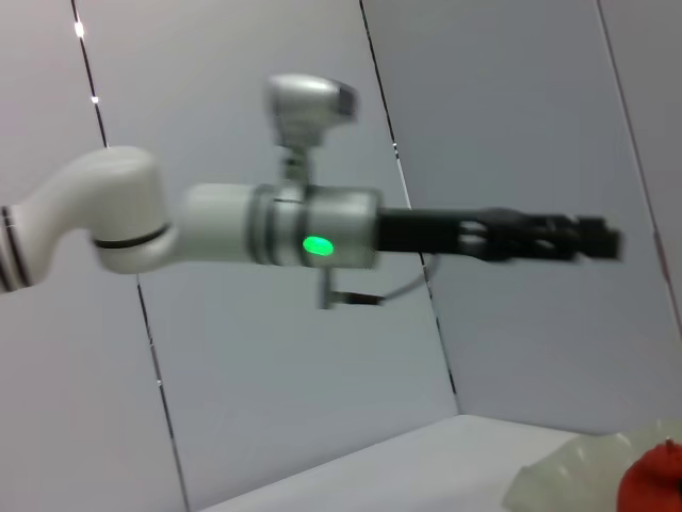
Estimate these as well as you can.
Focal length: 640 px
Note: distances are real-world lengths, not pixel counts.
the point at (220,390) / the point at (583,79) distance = 579 mm.
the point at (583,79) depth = 654 mm.
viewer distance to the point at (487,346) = 885 mm.
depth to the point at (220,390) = 861 mm.
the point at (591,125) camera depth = 657 mm.
